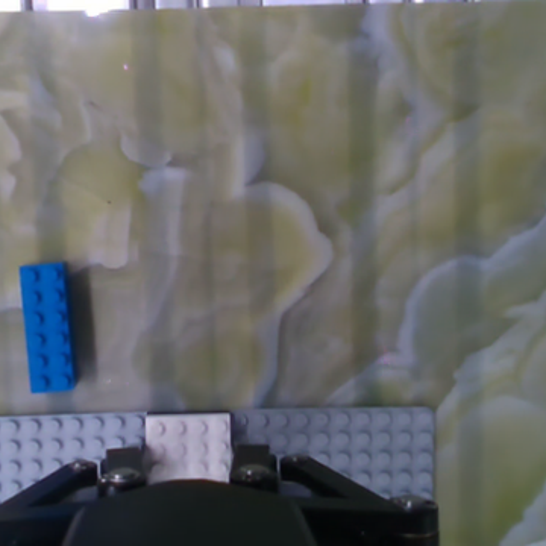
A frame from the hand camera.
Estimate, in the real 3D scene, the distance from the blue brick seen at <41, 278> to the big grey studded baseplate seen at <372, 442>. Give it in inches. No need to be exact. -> 6 in
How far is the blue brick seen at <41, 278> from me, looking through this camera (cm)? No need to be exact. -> 25 cm
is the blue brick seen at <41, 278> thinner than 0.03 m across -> Yes
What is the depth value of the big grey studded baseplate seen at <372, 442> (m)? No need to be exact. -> 0.27 m
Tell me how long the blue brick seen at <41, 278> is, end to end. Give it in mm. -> 48 mm
